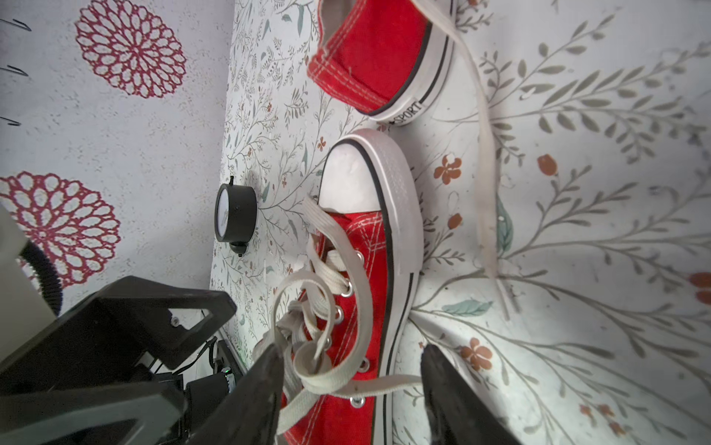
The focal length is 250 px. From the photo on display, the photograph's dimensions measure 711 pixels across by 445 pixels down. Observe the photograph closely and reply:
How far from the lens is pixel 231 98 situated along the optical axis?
533 millimetres

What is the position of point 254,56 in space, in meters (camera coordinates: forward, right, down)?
(0.434, -0.172, -0.262)

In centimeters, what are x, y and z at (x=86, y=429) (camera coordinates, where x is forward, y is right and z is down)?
(10.7, -11.4, 8.5)

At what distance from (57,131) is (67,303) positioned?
0.309 meters

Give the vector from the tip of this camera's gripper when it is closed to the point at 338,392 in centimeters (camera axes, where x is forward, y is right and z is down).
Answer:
(2.4, -0.7, 2.8)

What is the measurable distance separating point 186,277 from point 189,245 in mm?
74

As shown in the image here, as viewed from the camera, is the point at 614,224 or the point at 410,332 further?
the point at 410,332

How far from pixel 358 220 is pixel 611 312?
11.3 cm

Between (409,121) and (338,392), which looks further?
(409,121)

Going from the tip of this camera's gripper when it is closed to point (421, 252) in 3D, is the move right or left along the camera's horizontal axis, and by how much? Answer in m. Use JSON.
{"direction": "right", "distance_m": 0.041}

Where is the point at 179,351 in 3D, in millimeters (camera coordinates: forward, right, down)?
(161, -112, 81)

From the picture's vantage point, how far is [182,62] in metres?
0.562

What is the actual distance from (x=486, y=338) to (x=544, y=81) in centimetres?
11.9

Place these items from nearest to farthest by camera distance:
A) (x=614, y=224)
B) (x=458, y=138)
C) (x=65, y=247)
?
(x=614, y=224) → (x=458, y=138) → (x=65, y=247)

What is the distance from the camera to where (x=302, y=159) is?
28.6 cm

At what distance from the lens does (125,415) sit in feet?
0.359

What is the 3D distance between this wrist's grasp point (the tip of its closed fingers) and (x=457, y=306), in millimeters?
74

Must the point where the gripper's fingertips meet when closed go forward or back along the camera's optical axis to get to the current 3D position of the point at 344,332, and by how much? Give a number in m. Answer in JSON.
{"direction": "forward", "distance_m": 0.040}

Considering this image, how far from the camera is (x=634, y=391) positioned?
0.090 metres

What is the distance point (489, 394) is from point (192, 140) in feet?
2.276

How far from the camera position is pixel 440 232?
0.494ft

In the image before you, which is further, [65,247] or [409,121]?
[65,247]

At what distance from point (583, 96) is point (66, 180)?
0.740 meters

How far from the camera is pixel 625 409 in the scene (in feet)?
0.300

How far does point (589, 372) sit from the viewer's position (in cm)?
9.9

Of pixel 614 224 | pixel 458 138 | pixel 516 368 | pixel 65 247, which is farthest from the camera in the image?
pixel 65 247

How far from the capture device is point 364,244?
140mm
